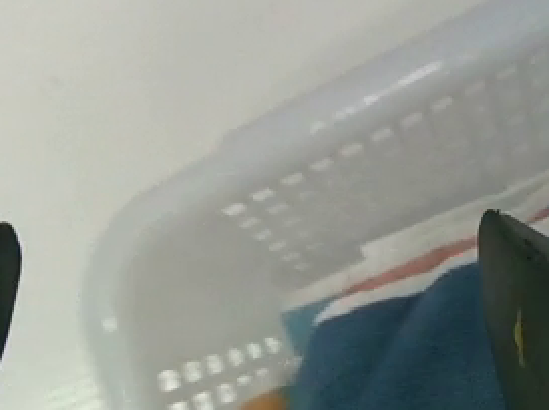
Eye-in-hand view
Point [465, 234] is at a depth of 30.2 cm.
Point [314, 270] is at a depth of 30.5 cm.
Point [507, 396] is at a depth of 13.5 cm.
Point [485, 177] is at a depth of 29.2 cm.
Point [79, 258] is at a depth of 37.3 cm.
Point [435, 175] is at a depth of 27.8 cm.
